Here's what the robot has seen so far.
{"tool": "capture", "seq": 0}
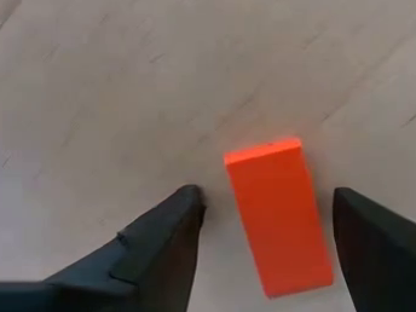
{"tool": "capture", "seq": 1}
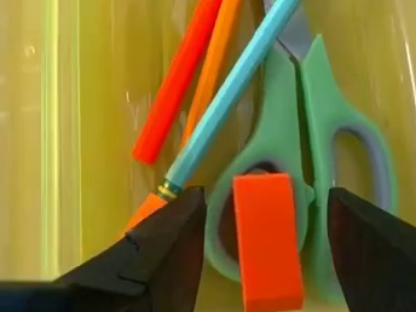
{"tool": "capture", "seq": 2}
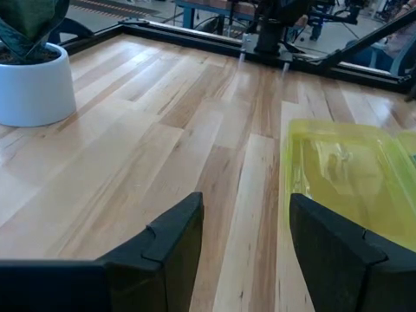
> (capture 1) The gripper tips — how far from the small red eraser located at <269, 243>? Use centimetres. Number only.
1.0
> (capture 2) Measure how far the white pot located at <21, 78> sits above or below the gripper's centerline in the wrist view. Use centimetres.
3.5 up
